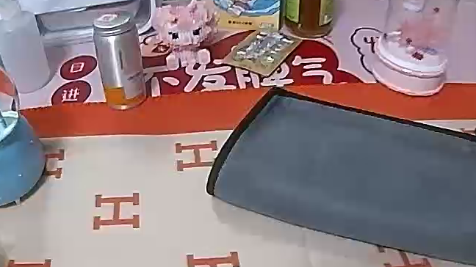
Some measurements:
Operator: Would a photo of the can near column 120, row 59 taken from the same distance as one of the grey towel near column 364, row 180 show it larger?
Robot: no
Operator: The left gripper takes the grey towel near column 364, row 180 and the right gripper takes the can near column 120, row 59, both held across their width. Which gripper is closed further, left arm or right arm?
Robot: right arm
